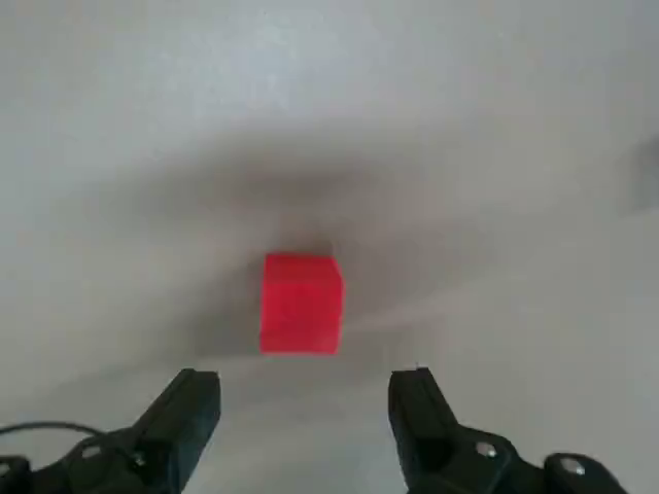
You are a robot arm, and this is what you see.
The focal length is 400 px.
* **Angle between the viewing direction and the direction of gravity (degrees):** 18 degrees
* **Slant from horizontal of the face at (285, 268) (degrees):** 89 degrees
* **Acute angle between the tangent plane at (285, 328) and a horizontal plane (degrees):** 1 degree
